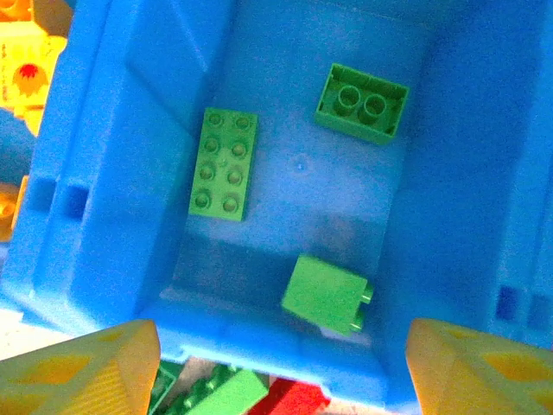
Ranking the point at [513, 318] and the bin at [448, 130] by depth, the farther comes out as the bin at [448, 130].
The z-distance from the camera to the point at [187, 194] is 20.6 cm.
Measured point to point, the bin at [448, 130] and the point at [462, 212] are 5.0 cm apart.
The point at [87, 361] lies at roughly 6.8 cm from the camera.
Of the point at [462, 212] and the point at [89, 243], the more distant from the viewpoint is the point at [462, 212].
